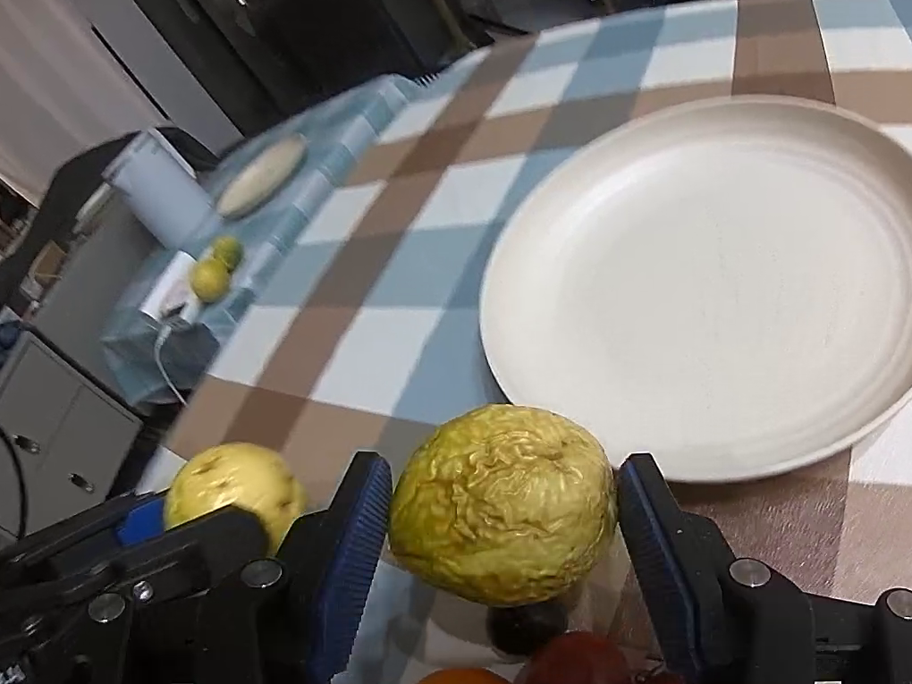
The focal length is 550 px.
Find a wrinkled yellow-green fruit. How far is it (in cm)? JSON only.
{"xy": [499, 509], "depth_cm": 10.9}
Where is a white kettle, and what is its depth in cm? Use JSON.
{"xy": [161, 194], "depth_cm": 95.9}
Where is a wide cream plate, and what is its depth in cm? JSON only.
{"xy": [727, 286], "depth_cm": 22.0}
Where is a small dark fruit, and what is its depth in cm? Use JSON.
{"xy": [522, 628], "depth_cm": 15.6}
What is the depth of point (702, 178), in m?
0.267
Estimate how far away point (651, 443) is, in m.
0.191
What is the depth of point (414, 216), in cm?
38.4
